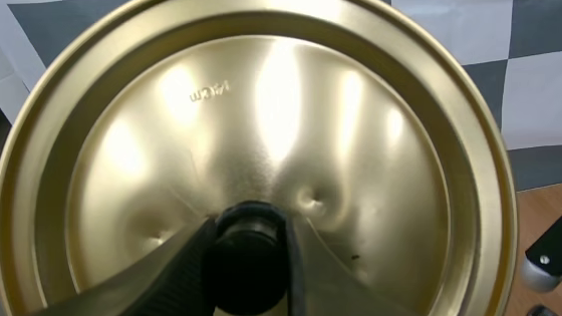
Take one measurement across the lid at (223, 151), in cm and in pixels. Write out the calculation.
Actual size ≈ 18.7 cm
Edges: (11, 132), (511, 178)
Apparent size = sqrt((511 - 11)^2 + (178 - 132)^2) = 502 px
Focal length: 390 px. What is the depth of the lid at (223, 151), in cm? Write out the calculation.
Distance = focal length * actual size / apparent size = 390 * 18.7 / 502 = 14.5 cm
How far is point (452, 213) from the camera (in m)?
0.154
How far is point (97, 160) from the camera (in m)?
0.154
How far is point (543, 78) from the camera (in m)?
0.546
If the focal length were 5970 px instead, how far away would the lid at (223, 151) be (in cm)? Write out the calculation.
Distance = focal length * actual size / apparent size = 5970 * 18.7 / 502 = 222.4 cm
